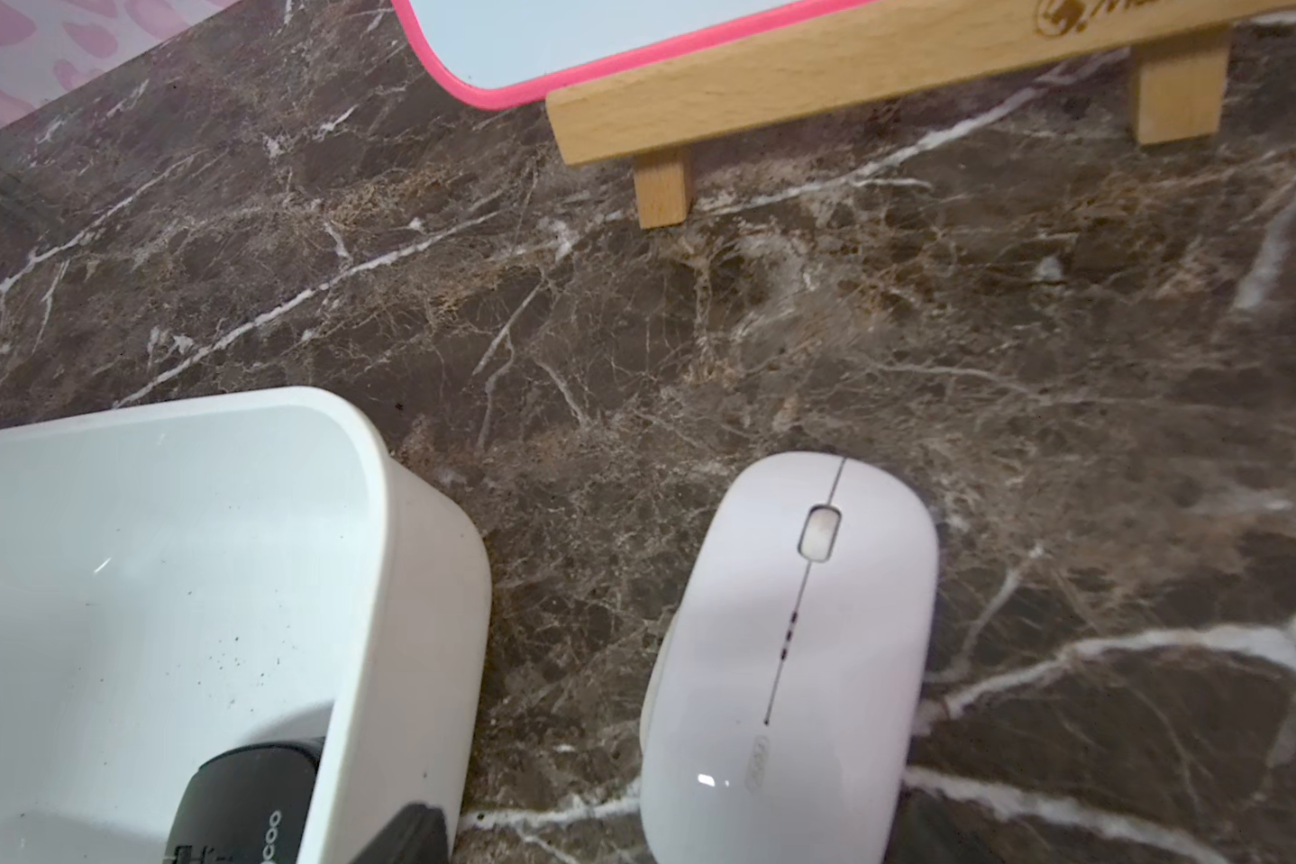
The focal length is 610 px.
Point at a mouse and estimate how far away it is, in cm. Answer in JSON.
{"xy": [789, 666], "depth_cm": 13.7}
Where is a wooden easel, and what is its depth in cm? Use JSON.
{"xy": [1059, 5], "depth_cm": 13.9}
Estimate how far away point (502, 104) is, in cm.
20.8
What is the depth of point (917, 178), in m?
0.201
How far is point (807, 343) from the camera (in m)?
0.197
